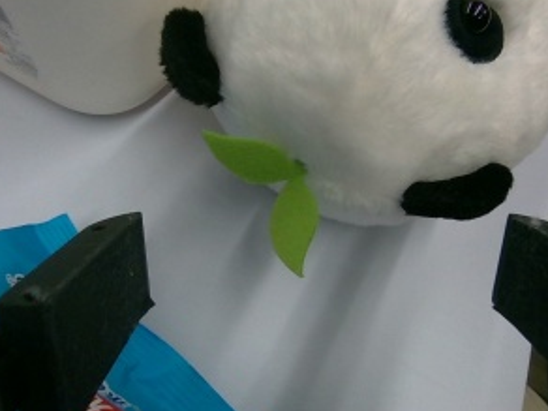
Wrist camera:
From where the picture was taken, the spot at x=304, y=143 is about 13 cm away.
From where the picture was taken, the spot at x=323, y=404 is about 15 cm away.
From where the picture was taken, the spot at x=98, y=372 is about 7 cm away.
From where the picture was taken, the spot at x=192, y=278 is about 17 cm away.
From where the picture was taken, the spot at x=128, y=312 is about 9 cm away.
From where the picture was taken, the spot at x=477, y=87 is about 12 cm away.
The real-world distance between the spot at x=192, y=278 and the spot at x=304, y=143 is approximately 8 cm.
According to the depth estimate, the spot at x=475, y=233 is 20 cm from the camera.
